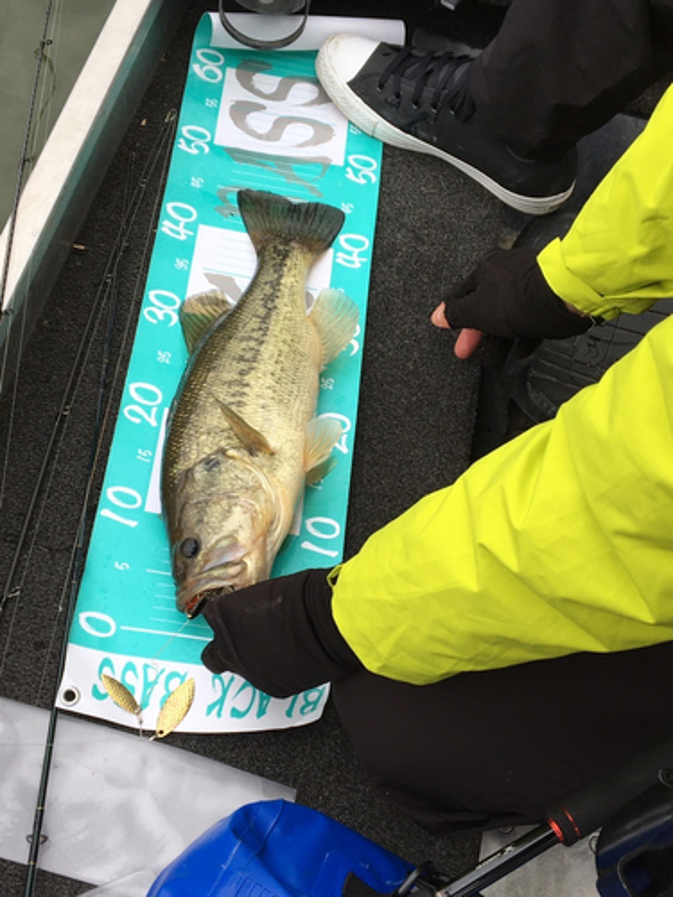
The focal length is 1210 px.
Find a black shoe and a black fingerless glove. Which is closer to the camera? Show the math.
Black shoe: at (435, 117), depth ~ 123.4 cm
Black fingerless glove: at (279, 634), depth ~ 93.9 cm
Depths: 93.9 < 123.4
Closer: black fingerless glove
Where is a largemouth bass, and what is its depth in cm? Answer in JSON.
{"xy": [252, 402], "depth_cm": 105.7}
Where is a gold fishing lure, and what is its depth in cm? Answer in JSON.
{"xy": [174, 709], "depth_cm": 101.6}
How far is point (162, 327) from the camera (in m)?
1.135
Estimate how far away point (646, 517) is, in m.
0.744
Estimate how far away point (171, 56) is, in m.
1.267
